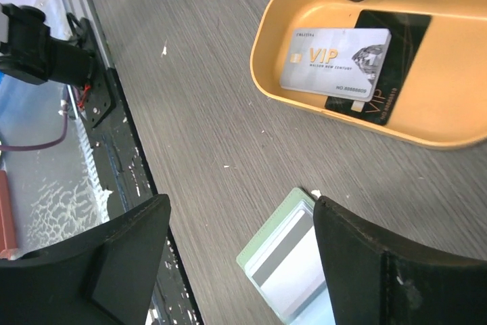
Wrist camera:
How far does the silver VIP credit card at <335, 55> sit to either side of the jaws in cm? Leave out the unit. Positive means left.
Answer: -7.9
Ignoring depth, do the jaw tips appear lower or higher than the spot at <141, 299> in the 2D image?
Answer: higher
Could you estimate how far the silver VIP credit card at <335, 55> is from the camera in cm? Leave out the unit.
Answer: 24.3
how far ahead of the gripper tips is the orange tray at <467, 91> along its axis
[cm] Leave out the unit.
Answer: 8.4
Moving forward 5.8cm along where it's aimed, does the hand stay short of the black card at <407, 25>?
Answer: yes
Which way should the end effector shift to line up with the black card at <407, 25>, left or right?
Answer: right
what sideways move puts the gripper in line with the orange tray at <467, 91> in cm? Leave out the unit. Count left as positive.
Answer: -15.5
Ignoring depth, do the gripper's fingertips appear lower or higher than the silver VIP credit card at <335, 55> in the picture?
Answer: lower
